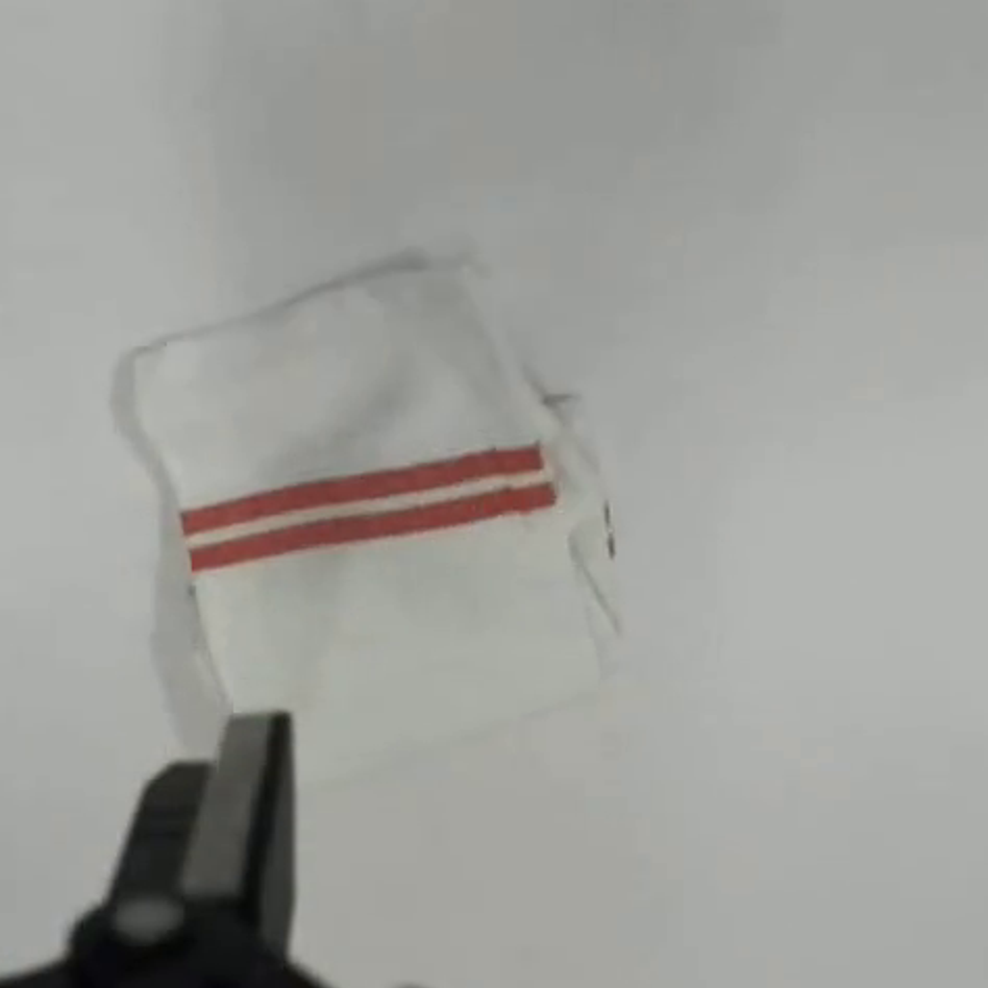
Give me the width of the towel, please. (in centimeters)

17.5 centimetres

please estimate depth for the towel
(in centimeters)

59.0 centimetres

